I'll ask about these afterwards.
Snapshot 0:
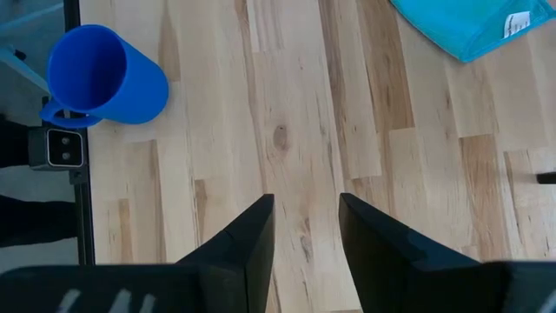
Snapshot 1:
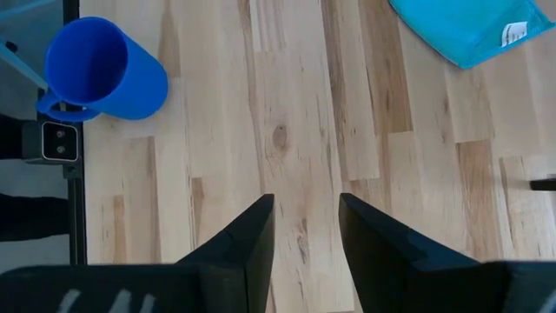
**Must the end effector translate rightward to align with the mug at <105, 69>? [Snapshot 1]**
No.

